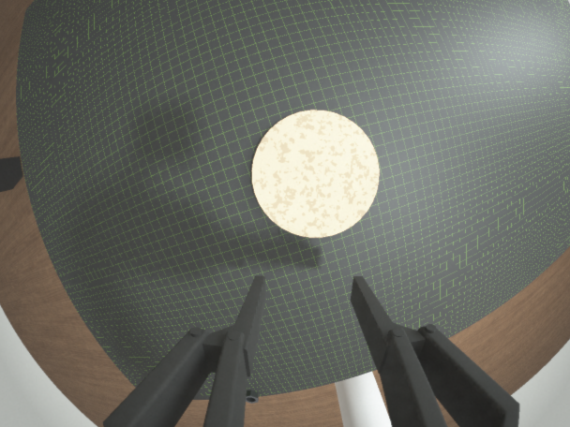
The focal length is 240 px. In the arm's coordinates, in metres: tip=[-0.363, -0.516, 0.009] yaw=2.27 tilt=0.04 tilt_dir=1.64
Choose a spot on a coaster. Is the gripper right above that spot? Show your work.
Coaster: at (315, 173)
Spot straight below the gripper: (304, 260)
Error right in the image ~ 0.004 m
Error up in the image ~ 0.064 m
Image right, in the arm's axes = (cos(yaw), sin(yaw)) = (cos(2.27), sin(2.27)) = (-0.644, 0.765)
Image up, in the arm's axes = (-sin(yaw), cos(yaw)) = (-0.765, -0.644)
Move = error right * image right + error up * image up = 0.004 * (-0.644, 0.765) + 0.064 * (-0.765, -0.644) = (-0.052, -0.038) m
Target = tip + move = (-0.363, -0.516) + (-0.052, -0.038) = (-0.415, -0.554) m
Length of the move = sqrt((-0.052)**2 + (-0.038)**2) = 0.064 m
Lined up (within 0.02 m)? 0.064 >= 0.02, so no
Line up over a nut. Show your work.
Nut: at (253, 395)
Spot straight below the gripper: (304, 260)
Error right in the image ~ -0.049 m
Error up in the image ~ -0.168 m
Image right, in the arm's axes = (cos(yaw), sin(yaw)) = (cos(2.27), sin(2.27)) = (-0.644, 0.765)
Image up, in the arm's axes = (-sin(yaw), cos(yaw)) = (-0.765, -0.644)
Move = error right * image right + error up * image up = -0.049 * (-0.644, 0.765) + (-0.168) * (-0.765, -0.644) = (0.160, 0.071) m
Target = tip + move = (-0.363, -0.516) + (0.160, 0.071) = (-0.203, -0.445) m
Length of the move = sqrt(0.160**2 + 0.071**2) = 0.175 m
Already lined up (within 0.02 m)? 0.175 >= 0.02, so no
